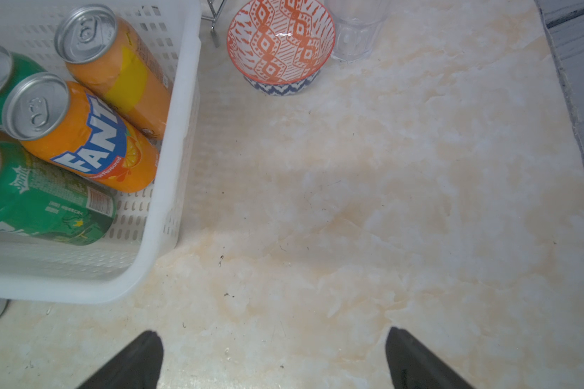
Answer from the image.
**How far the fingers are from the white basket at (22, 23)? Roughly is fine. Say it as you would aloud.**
Three hundred ninety-six millimetres

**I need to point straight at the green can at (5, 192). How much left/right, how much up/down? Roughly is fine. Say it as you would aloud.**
One hundred ninety-one millimetres left; sixteen millimetres up

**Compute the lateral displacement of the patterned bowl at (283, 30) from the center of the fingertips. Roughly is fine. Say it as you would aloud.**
Seven millimetres right

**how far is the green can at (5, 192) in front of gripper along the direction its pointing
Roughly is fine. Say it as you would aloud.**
Eighty-six millimetres

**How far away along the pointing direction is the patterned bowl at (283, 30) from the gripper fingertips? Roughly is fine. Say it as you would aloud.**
Two hundred eighty-three millimetres

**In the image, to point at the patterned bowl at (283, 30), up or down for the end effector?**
Up

